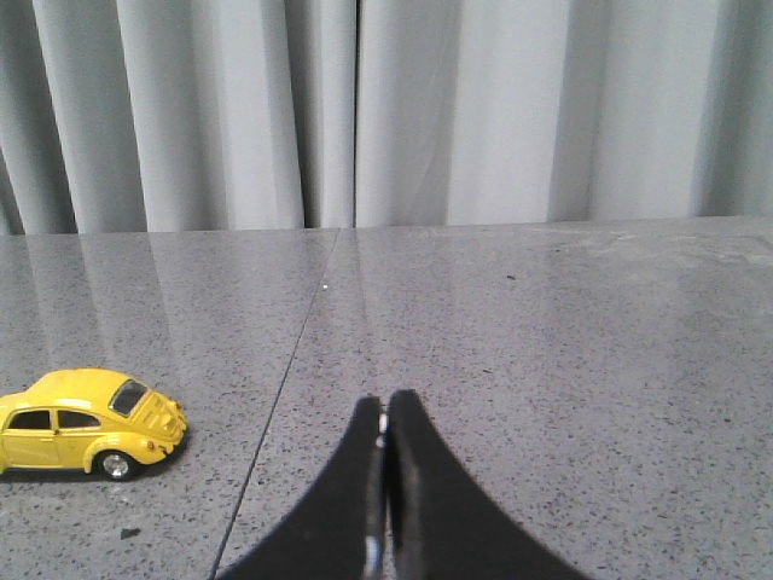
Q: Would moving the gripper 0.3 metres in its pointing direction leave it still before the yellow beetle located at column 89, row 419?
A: no
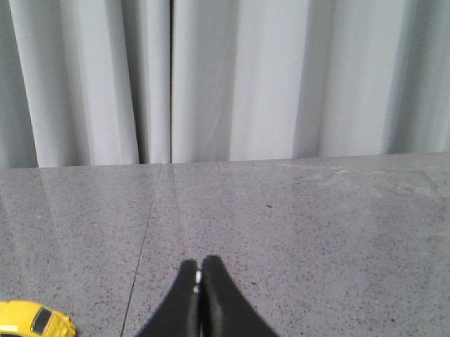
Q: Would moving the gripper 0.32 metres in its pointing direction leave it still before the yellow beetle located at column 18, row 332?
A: no
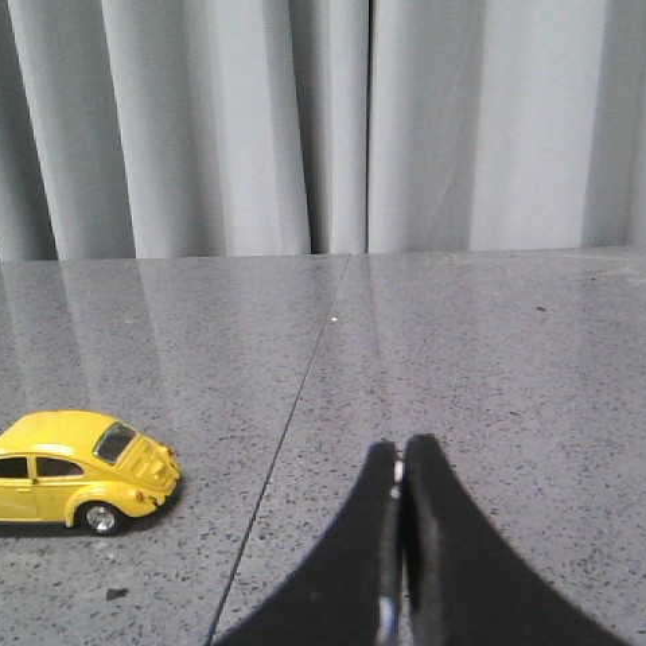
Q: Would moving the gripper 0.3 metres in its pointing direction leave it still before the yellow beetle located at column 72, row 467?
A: no
